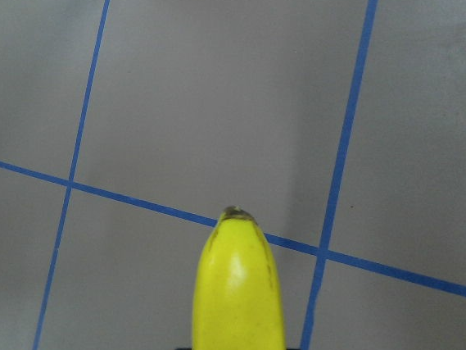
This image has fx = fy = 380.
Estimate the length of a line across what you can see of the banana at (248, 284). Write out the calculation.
True size ≈ 3.3 cm
Opposite edges: (196, 284), (278, 284)
Size in the image = 278 - 196 = 82 px
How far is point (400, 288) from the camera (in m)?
0.38
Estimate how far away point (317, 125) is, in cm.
43.7
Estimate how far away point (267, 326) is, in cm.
13.7
